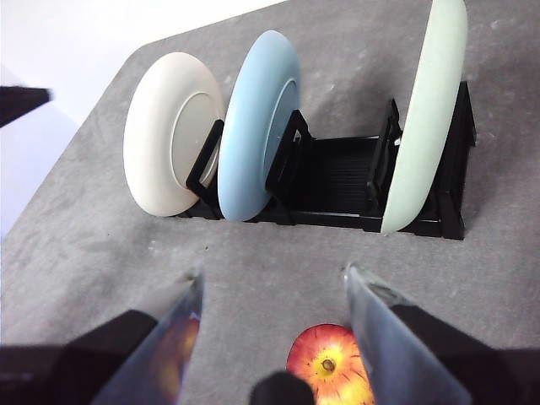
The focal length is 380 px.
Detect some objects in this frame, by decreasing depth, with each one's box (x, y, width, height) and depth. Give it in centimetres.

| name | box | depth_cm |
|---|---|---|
| black dish rack | [178, 82, 298, 158] | 44.3 |
| white plate | [123, 52, 101, 164] | 42.9 |
| light blue plate | [218, 30, 82, 191] | 32.6 |
| red yellow apple | [286, 324, 89, 81] | 28.8 |
| white plate | [381, 0, 86, 233] | 22.8 |

